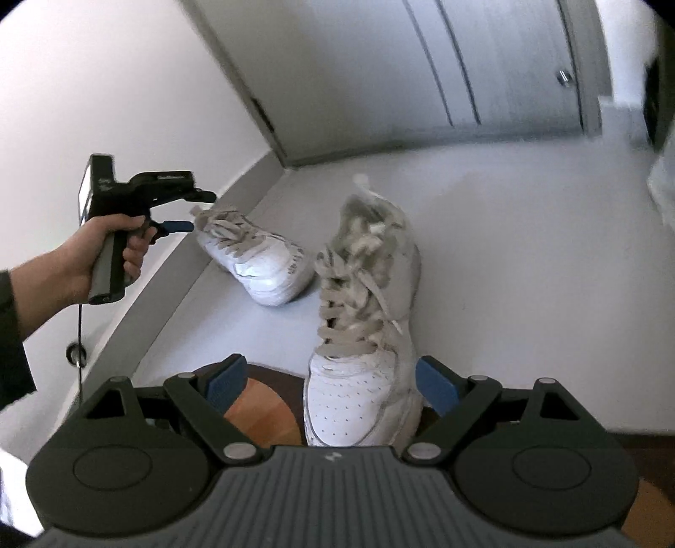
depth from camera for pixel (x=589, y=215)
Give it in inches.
About 12 inches
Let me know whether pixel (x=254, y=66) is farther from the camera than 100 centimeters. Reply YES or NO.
NO
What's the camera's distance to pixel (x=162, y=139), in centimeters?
About 51 centimeters
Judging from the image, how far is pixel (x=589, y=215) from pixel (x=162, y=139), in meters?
About 0.74 meters
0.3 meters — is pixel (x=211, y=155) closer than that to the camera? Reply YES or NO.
NO
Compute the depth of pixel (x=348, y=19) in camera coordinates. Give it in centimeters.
About 42 centimeters
